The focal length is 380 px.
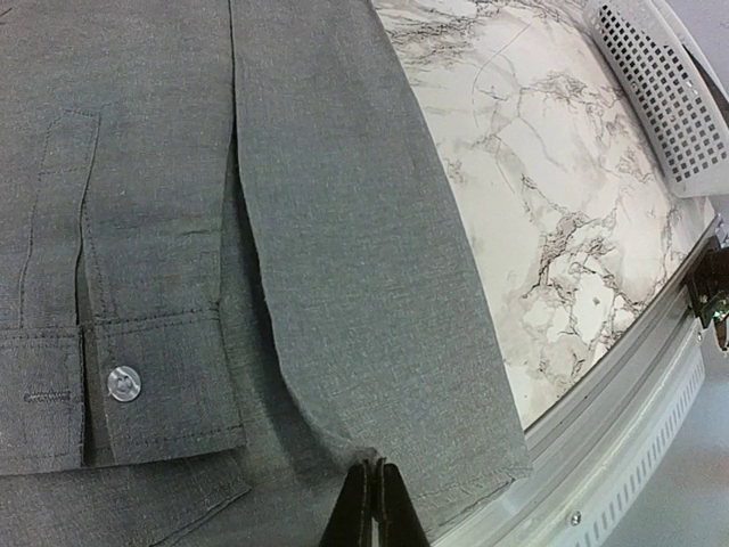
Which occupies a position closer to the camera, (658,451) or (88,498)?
(88,498)

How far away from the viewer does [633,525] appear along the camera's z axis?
0.699 ft

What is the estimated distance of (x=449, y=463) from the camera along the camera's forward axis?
15.0 cm

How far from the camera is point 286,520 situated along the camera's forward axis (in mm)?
124

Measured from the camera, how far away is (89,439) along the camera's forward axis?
0.10 meters

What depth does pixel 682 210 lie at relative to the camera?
36.1 centimetres

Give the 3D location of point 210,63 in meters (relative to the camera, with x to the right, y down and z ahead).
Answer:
(-0.079, -0.106, 0.155)

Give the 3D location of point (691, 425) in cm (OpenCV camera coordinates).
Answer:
(32.6, 14.7, 27.8)

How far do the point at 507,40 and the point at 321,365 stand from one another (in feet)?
1.02

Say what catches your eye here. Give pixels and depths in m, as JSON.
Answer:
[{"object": "cuff button", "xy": [123, 384], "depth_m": 0.108}]

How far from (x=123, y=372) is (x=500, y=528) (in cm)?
19.2

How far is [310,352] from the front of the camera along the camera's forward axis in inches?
5.59

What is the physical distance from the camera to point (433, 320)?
16.3 centimetres

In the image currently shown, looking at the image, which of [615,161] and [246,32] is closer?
[246,32]

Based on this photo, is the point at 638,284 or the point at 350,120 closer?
the point at 350,120

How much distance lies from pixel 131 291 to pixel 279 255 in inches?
2.31

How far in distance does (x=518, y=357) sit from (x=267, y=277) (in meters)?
0.14

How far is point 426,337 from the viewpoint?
0.525ft
